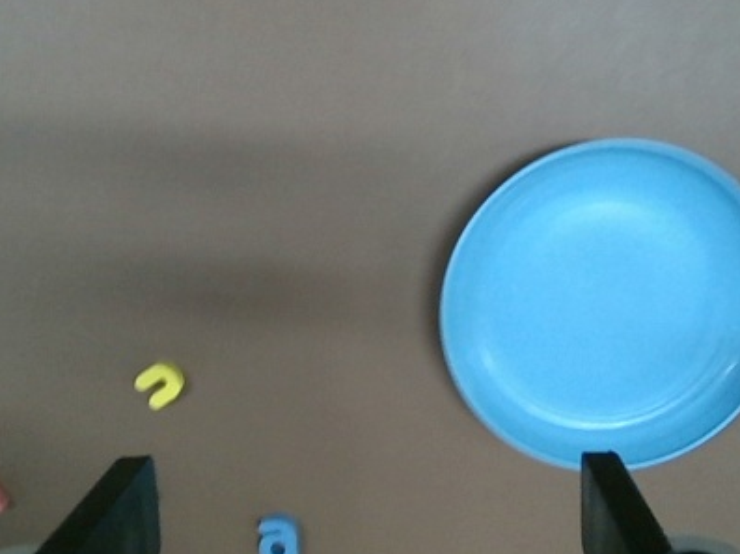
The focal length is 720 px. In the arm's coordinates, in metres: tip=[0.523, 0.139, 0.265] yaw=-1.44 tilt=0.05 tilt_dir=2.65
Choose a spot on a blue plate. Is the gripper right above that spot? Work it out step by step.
Blue plate: at (614, 308)
Spot straight below the gripper: (407, 230)
Offset right in the picture ≈ 0.124 m
Offset up in the picture ≈ -0.049 m
Picture right, in the arm's axes = (cos(yaw), sin(yaw)) = (cos(-1.44), sin(-1.44)) = (0.130, -0.991)
Picture up, in the arm's axes = (-sin(yaw), cos(yaw)) = (0.991, 0.130)
Move = offset right × picture right + offset up × picture up = 0.124 × (0.130, -0.991) + (-0.049) × (0.991, 0.130) = (-0.032, -0.129) m
Target = tip + move = (0.523, 0.139) + (-0.032, -0.129) = (0.491, 0.010) m
Length of the move = √((-0.032)² + (-0.129)²) = 0.133 m
Lined up (within 0.02 m)? 0.133 ≥ 0.02, so no
